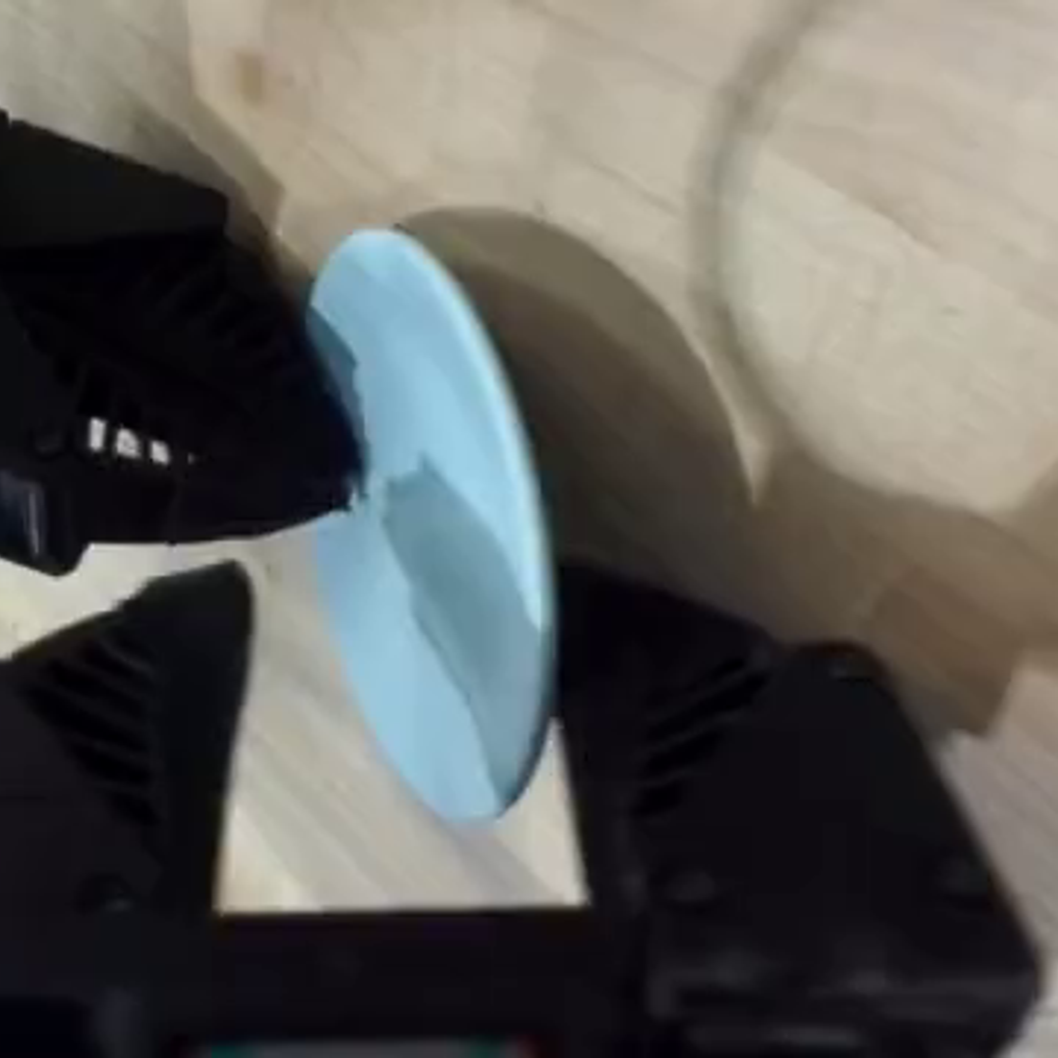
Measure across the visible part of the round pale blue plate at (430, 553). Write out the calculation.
Actual size ≈ 10.7 cm
Edge pixels: (374, 229), (481, 819)
Apparent size = √((481 - 374)² + (819 - 229)²) = 600 px
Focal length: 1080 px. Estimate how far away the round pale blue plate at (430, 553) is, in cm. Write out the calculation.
Distance from the camera = focal length · actual size / apparent size = 1080 · 10.7 / 600 = 19.3 cm
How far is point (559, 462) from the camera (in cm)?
21.2
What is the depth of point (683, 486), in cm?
19.4
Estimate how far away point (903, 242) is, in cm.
15.1
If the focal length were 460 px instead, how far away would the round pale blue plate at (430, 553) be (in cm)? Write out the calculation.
Distance from the camera = focal length · actual size / apparent size = 460 · 10.7 / 600 = 8.2 cm
